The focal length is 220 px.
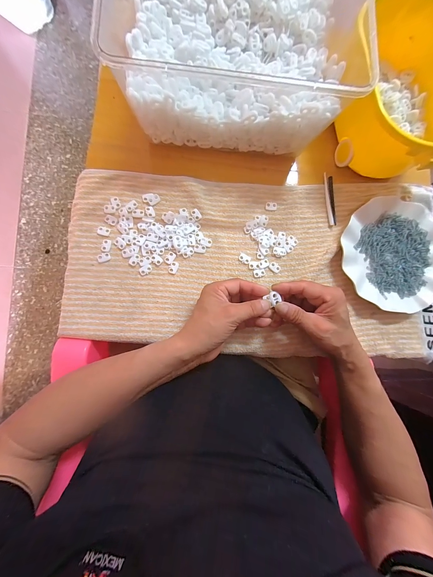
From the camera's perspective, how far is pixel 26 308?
0.779 meters

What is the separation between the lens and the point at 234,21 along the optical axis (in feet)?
0.983

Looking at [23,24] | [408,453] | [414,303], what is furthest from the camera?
[23,24]

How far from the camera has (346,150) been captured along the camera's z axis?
0.359 metres

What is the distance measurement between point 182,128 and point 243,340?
324 millimetres

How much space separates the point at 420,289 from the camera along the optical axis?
0.358 meters

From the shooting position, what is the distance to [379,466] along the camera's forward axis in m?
0.292

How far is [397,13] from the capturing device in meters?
0.341

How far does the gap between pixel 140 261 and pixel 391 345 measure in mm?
433

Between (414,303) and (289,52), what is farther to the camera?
(414,303)

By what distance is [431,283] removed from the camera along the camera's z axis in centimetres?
35.8

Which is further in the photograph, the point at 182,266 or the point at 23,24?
the point at 23,24

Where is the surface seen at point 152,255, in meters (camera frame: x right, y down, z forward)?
(-0.098, -0.051, 0.336)

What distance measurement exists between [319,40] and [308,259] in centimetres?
30.4

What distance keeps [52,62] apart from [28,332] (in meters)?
1.094

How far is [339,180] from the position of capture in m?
0.397

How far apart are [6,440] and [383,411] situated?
45.5cm

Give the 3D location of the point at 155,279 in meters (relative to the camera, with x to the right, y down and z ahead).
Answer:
(-0.093, -0.014, 0.335)

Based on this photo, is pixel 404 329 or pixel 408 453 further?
pixel 404 329

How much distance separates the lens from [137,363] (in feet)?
0.856

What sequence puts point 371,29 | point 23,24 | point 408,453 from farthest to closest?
point 23,24, point 408,453, point 371,29

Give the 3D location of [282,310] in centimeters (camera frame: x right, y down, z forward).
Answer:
(8.8, 2.9, 29.3)

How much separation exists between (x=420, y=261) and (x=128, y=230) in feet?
1.571
